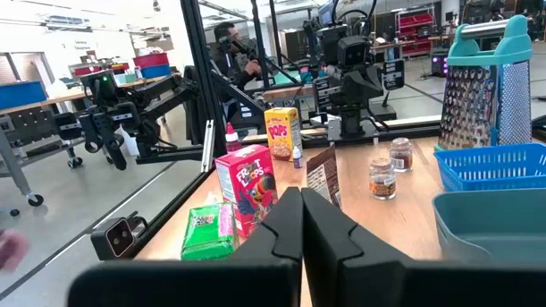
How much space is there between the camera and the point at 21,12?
380.6 centimetres

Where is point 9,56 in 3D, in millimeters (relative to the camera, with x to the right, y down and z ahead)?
(-3372, -1234, 3707)

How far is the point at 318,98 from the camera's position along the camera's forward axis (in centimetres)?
59.9

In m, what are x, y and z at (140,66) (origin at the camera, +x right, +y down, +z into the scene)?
(-1.752, -1.149, 3.838)

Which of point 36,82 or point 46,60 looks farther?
point 46,60

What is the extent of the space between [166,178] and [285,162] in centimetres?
278.4

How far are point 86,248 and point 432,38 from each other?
5102 millimetres

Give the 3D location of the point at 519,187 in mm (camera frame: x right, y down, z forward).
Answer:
(310, 43, 359)

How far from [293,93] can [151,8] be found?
3.686 metres

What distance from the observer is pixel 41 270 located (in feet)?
6.406

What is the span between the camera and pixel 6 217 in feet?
9.199

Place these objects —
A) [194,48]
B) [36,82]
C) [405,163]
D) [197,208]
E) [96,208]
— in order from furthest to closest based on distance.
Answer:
[36,82] → [96,208] → [194,48] → [405,163] → [197,208]

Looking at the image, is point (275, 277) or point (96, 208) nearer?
point (275, 277)

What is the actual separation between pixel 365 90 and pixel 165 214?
1.425ft

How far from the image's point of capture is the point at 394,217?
0.418 m

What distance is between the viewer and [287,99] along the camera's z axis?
6.661 feet

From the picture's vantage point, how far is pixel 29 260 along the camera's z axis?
204.6 centimetres

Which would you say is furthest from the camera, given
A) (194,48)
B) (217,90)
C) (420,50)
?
(420,50)

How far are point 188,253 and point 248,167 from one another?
0.202m

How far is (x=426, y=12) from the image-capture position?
4.364 metres

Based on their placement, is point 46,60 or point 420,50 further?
point 420,50

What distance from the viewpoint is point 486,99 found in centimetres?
50.0

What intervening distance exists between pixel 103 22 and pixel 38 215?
10.023 ft
